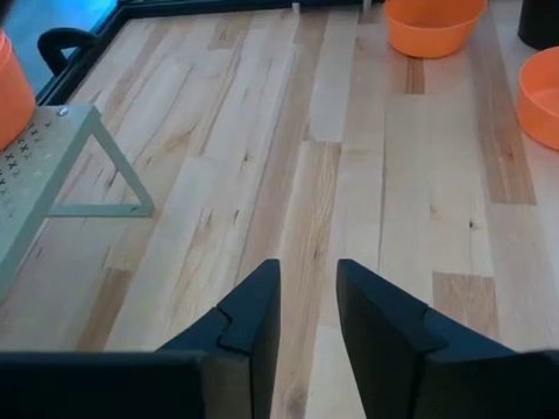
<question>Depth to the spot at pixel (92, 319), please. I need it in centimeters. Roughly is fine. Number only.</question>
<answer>33</answer>
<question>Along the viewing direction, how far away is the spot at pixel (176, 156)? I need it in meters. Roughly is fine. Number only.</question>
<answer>0.44</answer>
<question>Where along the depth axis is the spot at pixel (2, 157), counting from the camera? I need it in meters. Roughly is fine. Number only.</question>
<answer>0.27</answer>
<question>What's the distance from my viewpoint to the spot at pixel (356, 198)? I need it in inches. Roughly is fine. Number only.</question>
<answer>14</answer>
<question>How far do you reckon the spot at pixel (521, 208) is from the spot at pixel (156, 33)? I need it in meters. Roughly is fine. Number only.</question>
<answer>0.59</answer>
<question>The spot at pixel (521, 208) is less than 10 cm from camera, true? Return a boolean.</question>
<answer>False</answer>
